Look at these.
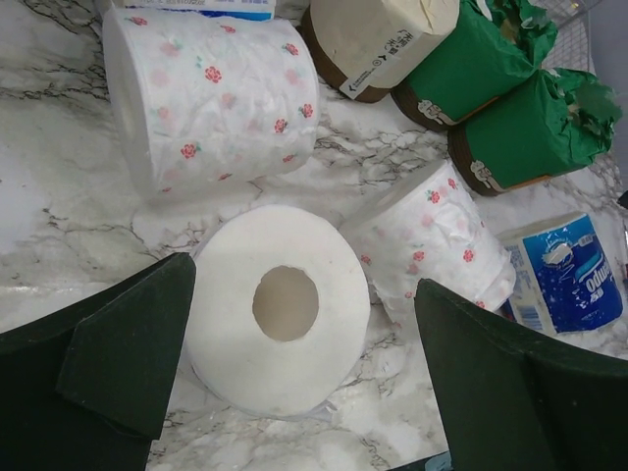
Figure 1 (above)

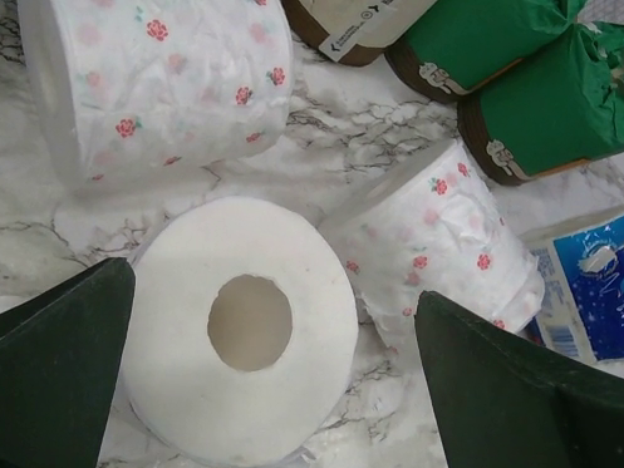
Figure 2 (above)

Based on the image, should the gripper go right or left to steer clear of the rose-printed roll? right
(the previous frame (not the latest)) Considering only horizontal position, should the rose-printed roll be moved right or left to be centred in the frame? right
